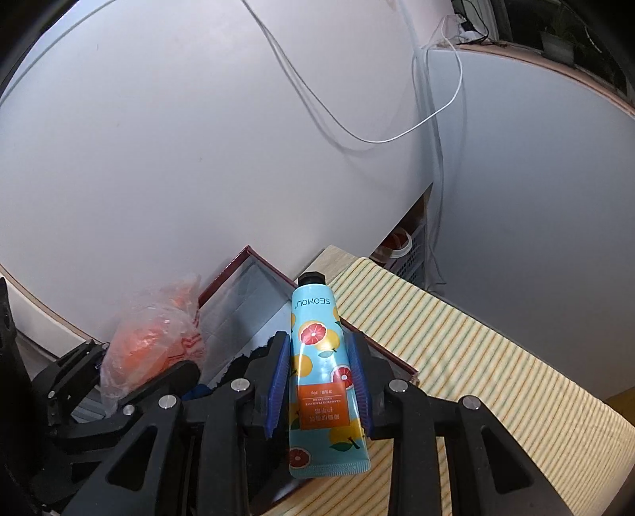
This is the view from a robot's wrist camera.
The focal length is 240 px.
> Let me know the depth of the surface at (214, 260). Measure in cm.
about 23 cm
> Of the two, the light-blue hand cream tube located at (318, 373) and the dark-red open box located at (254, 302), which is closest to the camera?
the light-blue hand cream tube
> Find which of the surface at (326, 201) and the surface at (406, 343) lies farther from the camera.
the surface at (326, 201)
